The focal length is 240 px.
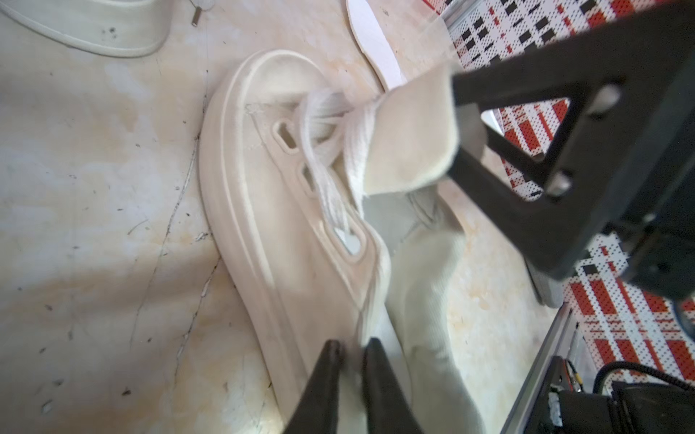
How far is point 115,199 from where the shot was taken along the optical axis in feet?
0.40

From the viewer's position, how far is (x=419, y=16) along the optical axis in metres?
0.53

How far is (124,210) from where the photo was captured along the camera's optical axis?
4.84 inches

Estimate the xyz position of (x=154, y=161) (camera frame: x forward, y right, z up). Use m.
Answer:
(0.138, -0.111, 0.028)

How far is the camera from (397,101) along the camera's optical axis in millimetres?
96

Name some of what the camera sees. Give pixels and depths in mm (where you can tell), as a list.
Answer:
- cream sneaker (262, 210)
- marbled floor (94, 225): 115 mm
- white insole (373, 45): 338 mm

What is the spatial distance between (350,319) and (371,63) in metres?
0.32

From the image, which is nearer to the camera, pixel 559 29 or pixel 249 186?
pixel 249 186

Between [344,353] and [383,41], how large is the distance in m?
0.40

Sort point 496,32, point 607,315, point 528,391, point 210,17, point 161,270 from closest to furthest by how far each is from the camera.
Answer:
point 161,270 < point 210,17 < point 528,391 < point 607,315 < point 496,32

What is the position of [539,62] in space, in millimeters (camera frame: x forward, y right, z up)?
(71, 55, 41)

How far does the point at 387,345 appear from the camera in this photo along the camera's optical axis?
139 millimetres

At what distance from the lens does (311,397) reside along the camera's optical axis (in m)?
0.07

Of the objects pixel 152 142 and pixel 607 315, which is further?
pixel 607 315

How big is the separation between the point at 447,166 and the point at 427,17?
64.2 cm

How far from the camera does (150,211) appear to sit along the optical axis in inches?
5.09

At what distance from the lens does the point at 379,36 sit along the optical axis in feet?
1.18

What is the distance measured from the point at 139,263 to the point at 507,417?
1.222ft
